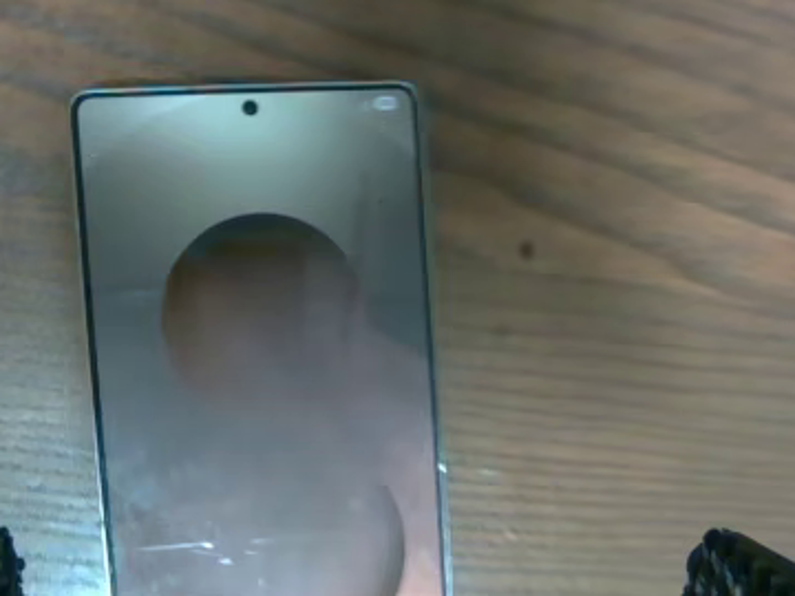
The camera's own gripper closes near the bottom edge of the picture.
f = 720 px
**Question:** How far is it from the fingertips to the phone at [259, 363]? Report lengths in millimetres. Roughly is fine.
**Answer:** 71 mm

